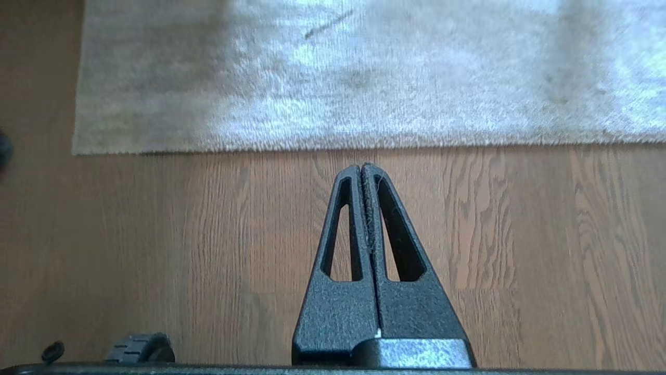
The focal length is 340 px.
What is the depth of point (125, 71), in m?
0.669
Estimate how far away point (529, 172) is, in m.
0.633
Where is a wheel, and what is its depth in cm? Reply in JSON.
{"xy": [139, 348], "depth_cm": 50.4}
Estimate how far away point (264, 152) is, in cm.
64.9
